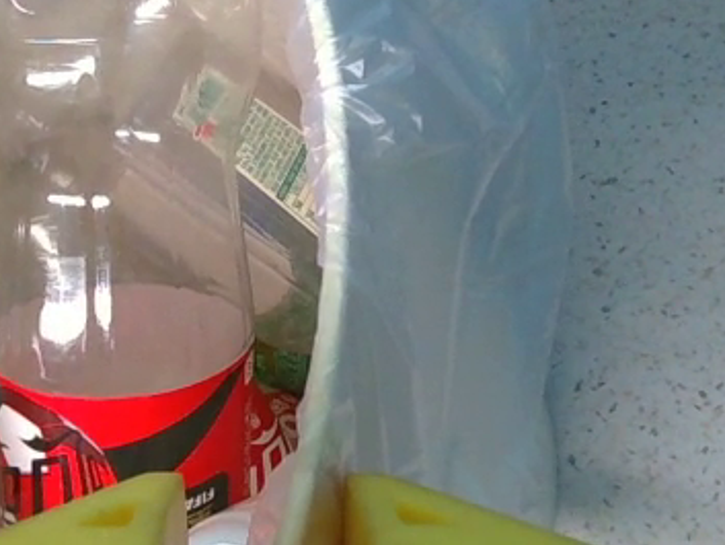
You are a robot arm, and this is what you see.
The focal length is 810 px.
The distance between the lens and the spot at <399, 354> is 4.3 inches.
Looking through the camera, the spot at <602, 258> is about 15.1 inches away.
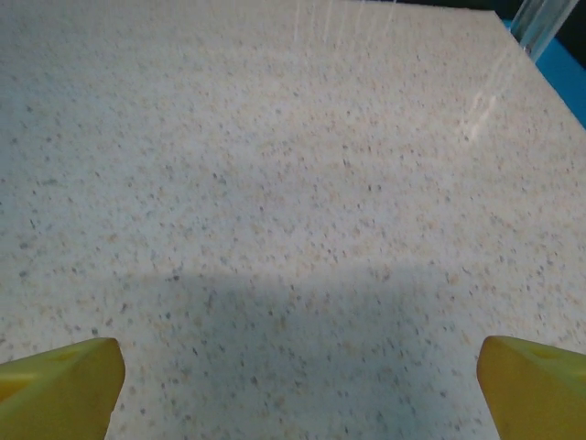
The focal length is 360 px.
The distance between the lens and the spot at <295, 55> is 12.5 inches.
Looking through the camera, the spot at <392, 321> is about 7.1 inches away.
